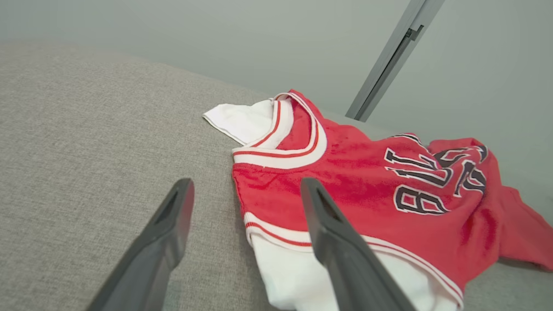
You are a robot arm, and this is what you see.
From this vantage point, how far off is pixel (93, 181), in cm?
About 17.1 cm
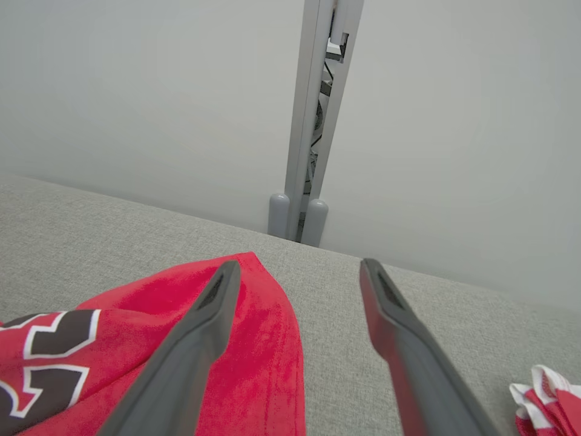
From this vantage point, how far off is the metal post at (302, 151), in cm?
About 51.8 cm
